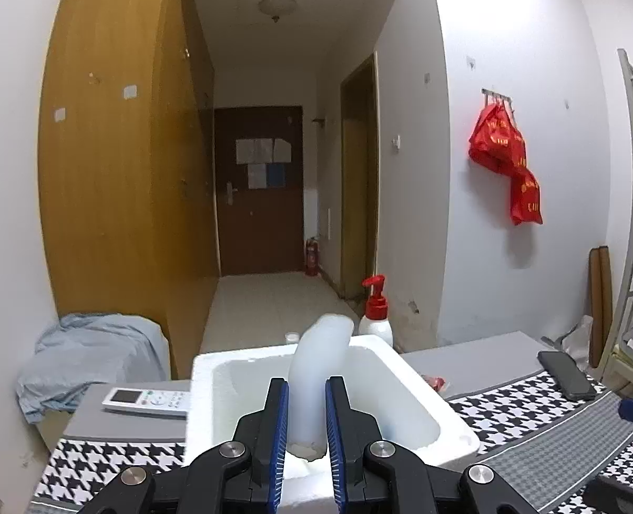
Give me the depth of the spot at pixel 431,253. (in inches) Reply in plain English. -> From the lens, the spot at pixel 431,253 is about 60.6 inches away.
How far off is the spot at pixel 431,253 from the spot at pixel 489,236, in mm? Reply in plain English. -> Between the spot at pixel 489,236 and the spot at pixel 431,253, the distance is 312 millimetres.
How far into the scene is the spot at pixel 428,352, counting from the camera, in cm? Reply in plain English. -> The spot at pixel 428,352 is at a depth of 58.1 centimetres.
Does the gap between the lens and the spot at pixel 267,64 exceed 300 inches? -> No
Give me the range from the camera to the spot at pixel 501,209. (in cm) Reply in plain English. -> The z-distance from the camera to the spot at pixel 501,209 is 142.6 centimetres.
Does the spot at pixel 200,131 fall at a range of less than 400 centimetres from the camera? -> Yes
